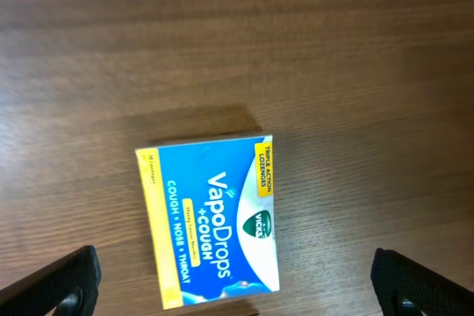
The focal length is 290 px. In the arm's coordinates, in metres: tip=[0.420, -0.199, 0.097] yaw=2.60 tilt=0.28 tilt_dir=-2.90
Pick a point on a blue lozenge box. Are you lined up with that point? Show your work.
Blue lozenge box: pixel (207, 178)
Spot straight below the gripper: (216, 182)
Error right in the picture ~ -0.005 m
Error up in the picture ~ 0.003 m
Picture right, in the arm's axes = (cos(yaw), sin(yaw)) = (cos(2.60), sin(2.60)) = (-0.857, 0.516)
Picture up, in the arm's axes = (-sin(yaw), cos(yaw)) = (-0.516, -0.857)
Move = error right * picture right + error up * picture up = -0.005 * (-0.857, 0.516) + 0.003 * (-0.516, -0.857) = (0.003, -0.005) m
New position = tip + move = (0.420, -0.199) + (0.003, -0.005) = (0.423, -0.204) m
Length of the move = sqrt(0.003**2 + (-0.005)**2) = 0.006 m
Lined up (within 0.02 m)? 0.006 < 0.02, so yes
